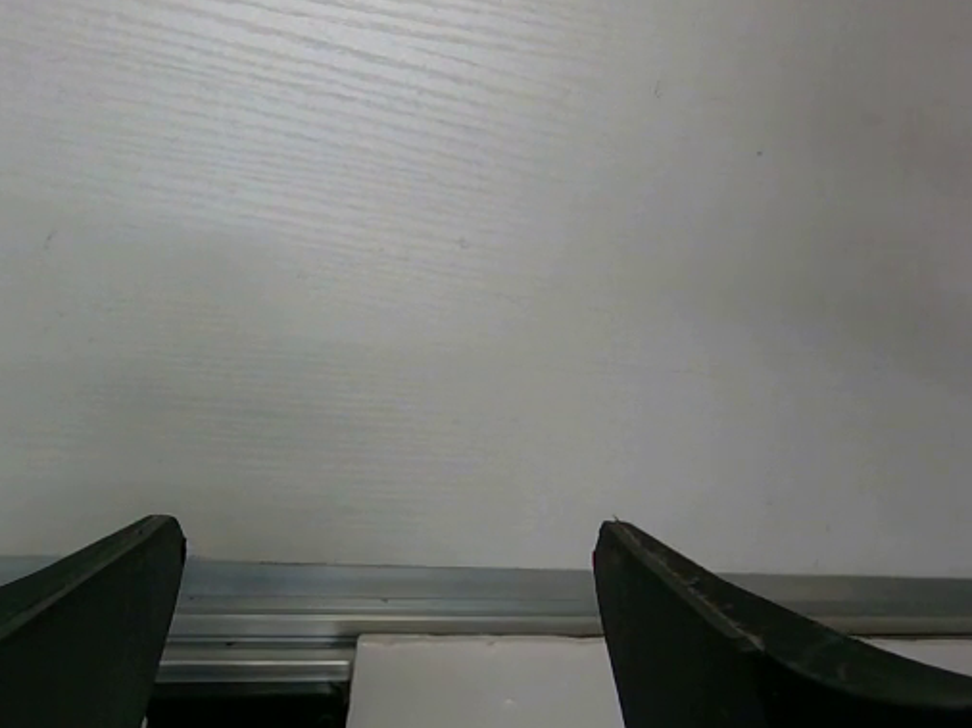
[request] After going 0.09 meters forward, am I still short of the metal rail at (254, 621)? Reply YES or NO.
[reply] NO
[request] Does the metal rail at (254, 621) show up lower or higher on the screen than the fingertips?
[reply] In the frame, the metal rail at (254, 621) appears lower than the fingertips.
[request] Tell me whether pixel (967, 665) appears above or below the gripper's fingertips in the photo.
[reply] In the photo, pixel (967, 665) is below the gripper's fingertips.
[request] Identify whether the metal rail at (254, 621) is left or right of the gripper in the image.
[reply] Looks like left.
